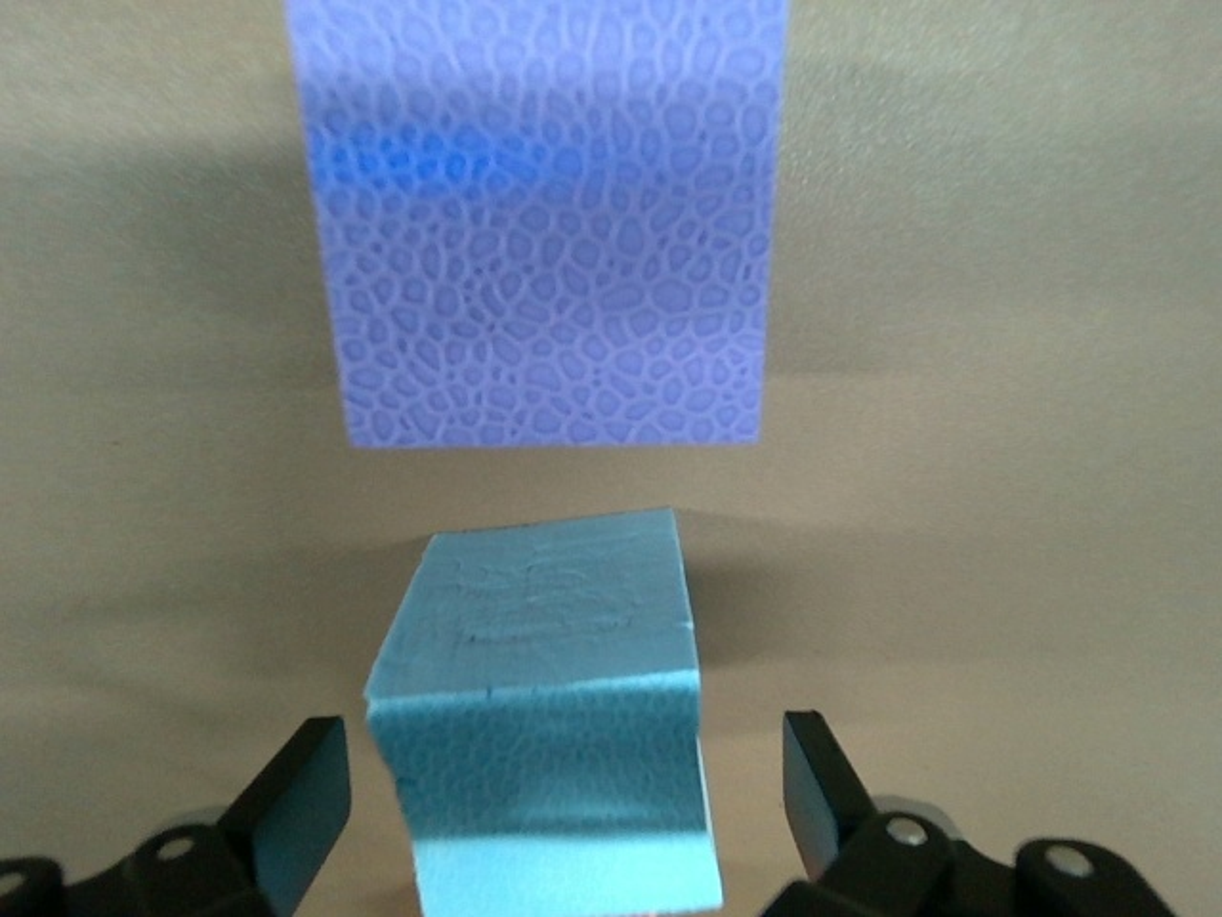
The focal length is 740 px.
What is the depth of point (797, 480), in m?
0.182
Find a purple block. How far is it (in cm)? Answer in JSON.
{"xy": [541, 172], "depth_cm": 9.3}
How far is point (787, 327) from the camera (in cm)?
16.8
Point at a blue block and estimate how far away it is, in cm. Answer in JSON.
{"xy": [531, 692], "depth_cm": 12.2}
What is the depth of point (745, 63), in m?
0.089
